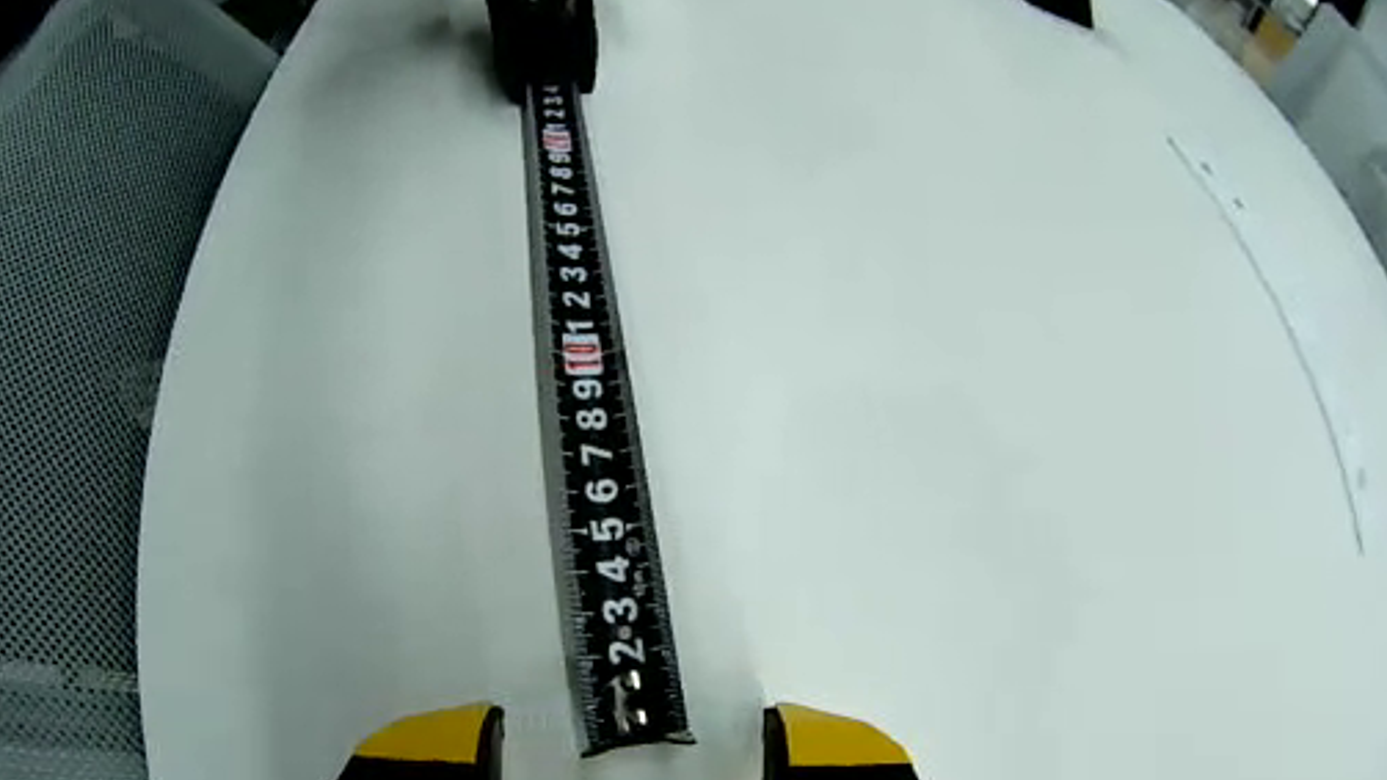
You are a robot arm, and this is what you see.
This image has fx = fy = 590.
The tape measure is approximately 2.3 centimeters in width.
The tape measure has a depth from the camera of 13.9 centimeters.
